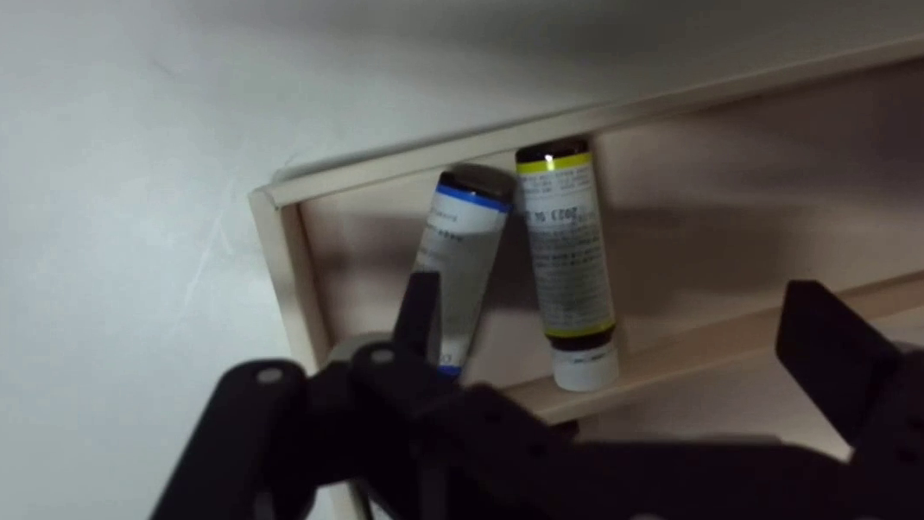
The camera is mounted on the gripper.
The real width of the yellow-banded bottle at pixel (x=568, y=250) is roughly 2.3 centimetres.
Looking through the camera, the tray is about 19.3 centimetres away.
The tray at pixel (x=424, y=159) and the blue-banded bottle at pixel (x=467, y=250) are 3.1 centimetres apart.
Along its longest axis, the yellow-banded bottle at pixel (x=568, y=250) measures 8.0 centimetres.
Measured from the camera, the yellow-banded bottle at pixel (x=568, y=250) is 19.2 centimetres away.
